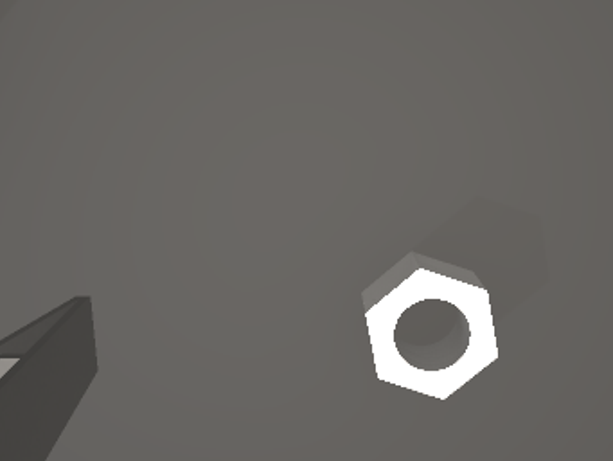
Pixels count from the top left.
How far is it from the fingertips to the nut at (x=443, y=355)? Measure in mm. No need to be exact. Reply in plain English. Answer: Something like 114 mm.
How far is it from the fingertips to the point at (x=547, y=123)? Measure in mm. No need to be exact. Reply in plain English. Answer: Something like 130 mm.
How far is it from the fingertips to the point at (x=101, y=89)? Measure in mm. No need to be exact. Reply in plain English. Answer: Something like 141 mm.
